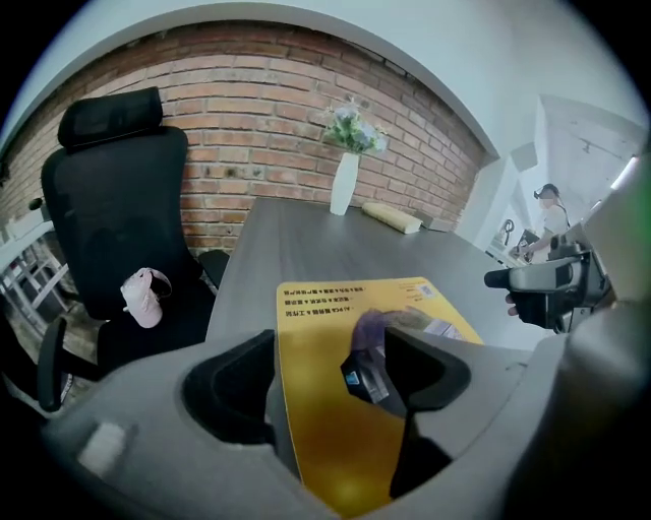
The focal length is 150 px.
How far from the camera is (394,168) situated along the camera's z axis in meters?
0.64

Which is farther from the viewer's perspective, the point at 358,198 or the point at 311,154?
the point at 358,198

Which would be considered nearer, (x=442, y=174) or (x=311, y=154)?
(x=311, y=154)

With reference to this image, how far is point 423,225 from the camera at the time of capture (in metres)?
0.72

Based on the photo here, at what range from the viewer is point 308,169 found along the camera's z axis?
544 mm

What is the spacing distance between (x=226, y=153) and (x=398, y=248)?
2.114ft

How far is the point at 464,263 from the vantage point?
1.406ft

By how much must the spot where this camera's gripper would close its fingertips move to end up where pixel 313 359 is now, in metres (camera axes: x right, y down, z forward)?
(-0.021, 0.043, 0.018)

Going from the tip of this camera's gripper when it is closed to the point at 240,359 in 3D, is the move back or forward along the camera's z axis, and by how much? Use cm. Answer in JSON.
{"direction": "back", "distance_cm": 5.8}

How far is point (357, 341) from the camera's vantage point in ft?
0.49

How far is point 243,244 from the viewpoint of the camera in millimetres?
263

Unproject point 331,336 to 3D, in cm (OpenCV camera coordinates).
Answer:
(0.4, 8.5, 15.1)

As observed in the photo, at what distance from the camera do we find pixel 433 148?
0.62 meters

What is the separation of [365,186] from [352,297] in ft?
1.96

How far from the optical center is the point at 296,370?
116 millimetres

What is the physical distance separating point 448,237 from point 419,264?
557 mm

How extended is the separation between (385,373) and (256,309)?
0.15 meters

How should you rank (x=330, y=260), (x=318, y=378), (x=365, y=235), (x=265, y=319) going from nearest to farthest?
(x=318, y=378) → (x=265, y=319) → (x=330, y=260) → (x=365, y=235)

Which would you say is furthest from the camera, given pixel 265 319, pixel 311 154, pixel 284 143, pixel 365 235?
pixel 311 154

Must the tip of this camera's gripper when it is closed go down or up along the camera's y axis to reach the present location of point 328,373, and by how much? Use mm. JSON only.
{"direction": "down", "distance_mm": 52}

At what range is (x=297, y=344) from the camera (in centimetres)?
13.6

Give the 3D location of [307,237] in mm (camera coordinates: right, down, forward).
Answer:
(-45, -43, 339)

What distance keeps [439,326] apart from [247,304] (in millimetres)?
262

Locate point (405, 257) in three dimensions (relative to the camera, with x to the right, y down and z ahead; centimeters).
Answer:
(19.2, 0.3, 35.7)

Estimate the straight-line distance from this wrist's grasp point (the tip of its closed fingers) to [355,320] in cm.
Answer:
7.4

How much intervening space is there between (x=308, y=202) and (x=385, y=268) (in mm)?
431

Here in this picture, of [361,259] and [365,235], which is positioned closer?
[361,259]
